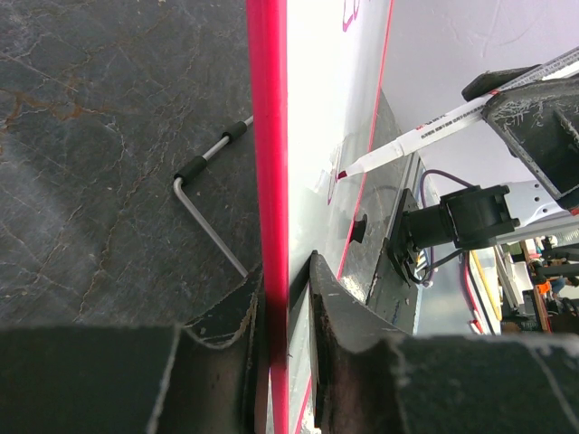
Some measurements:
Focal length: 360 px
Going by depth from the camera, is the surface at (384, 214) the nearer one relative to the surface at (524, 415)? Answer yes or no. No
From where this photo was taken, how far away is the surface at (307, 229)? Approx. 5.0 inches
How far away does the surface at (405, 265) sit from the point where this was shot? Approx. 20.6 inches
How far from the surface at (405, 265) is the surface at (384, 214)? Approx. 3.2 inches
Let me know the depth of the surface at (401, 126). Approx. 31.0 inches
